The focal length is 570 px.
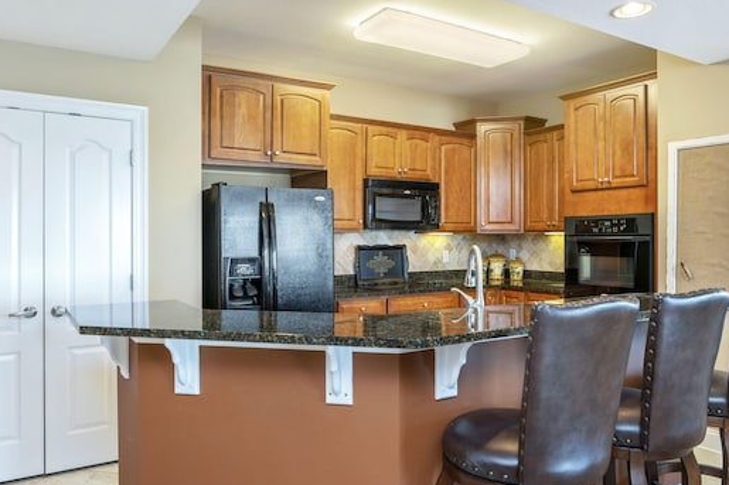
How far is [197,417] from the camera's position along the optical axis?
1849 mm

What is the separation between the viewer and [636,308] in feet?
4.96

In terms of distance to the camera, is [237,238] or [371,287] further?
[371,287]

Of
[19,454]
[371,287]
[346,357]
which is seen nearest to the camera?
[346,357]

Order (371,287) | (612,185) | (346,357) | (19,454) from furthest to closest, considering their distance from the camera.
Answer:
(371,287) → (612,185) → (19,454) → (346,357)

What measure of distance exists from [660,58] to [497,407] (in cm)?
284

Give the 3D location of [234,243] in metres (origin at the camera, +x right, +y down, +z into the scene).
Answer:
(-0.79, 0.01, 3.43)

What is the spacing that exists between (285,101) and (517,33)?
1.61 meters

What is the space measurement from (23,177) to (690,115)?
154 inches

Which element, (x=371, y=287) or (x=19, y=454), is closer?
(x=19, y=454)

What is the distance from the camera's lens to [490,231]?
16.9ft

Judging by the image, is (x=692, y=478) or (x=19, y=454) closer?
(x=692, y=478)

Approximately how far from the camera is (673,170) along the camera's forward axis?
11.8 ft

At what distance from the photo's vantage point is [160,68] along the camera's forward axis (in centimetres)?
341

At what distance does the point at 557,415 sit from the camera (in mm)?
1441

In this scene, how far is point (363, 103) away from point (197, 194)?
1.95m

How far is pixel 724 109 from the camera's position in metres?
3.40

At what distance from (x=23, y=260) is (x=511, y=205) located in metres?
3.81

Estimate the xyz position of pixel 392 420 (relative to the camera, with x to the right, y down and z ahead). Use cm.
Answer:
(8, 53, 168)

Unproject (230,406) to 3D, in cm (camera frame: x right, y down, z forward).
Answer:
(-43, 53, 182)

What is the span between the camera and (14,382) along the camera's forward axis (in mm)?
3036

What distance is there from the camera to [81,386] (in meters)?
3.20

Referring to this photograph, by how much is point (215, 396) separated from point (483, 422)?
0.85 m
